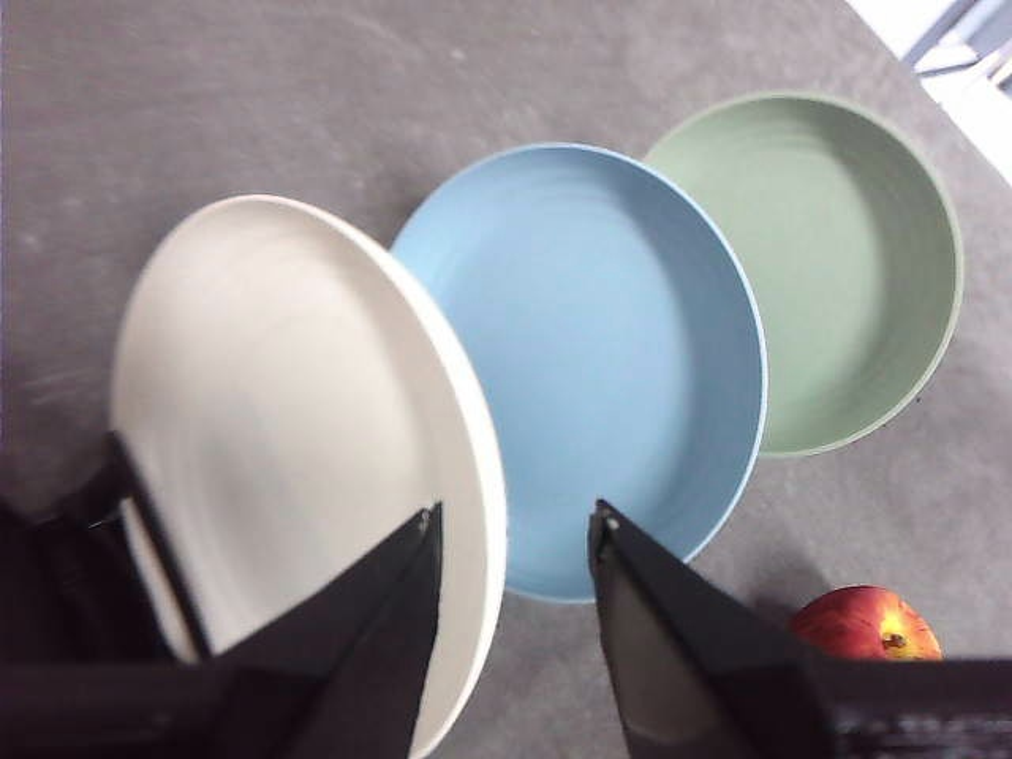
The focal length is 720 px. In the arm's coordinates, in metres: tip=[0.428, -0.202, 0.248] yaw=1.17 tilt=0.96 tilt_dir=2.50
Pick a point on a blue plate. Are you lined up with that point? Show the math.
Blue plate: pixel (595, 296)
Where the gripper would land, going straight down: (351, 710)
Error right in the image ≈ 0.073 m
Error up in the image ≈ 0.156 m
Image right, in the arm's axes = (cos(yaw), sin(yaw)) = (cos(1.17), sin(1.17)) = (0.390, 0.921)
Image up, in the arm's axes = (-sin(yaw), cos(yaw)) = (-0.921, 0.390)
Move = error right × image right + error up × image up = 0.073 × (0.390, 0.921) + 0.156 × (-0.921, 0.390) = (-0.115, 0.128) m
Target = tip + move = (0.428, -0.202) + (-0.115, 0.128) = (0.313, -0.074) m
Distance to move = √((-0.115)² + 0.128²) = 0.172 m
Lined up (within 0.02 m)? 0.172 ≥ 0.02, so no
